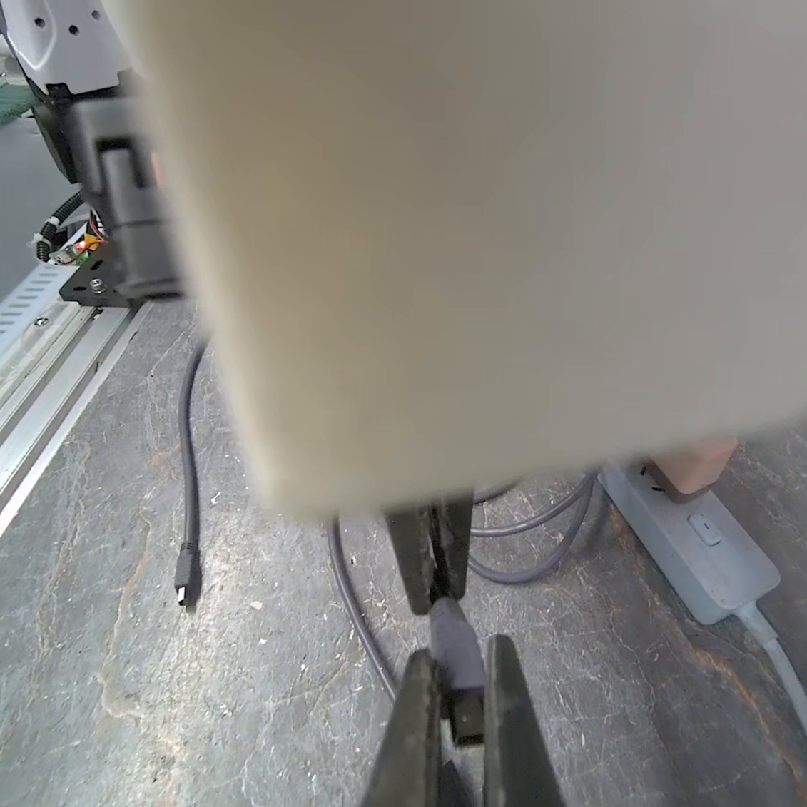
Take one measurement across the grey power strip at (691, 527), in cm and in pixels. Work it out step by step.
Actual span ≈ 4.9 cm
Endpoints: (651, 555), (723, 505)
Span in pixels = sqrt((723 - 651)^2 + (555 - 505)^2) = 88 px
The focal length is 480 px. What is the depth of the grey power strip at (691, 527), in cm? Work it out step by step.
Distance = focal length * actual span / span in pixels = 480 * 4.9 / 88 = 26.7 cm
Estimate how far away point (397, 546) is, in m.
0.110
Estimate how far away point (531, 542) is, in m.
0.288
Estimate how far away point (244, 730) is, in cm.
22.3
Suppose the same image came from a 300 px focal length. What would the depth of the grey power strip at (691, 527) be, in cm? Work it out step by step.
Distance = focal length * actual span / span in pixels = 300 * 4.9 / 88 = 16.7 cm
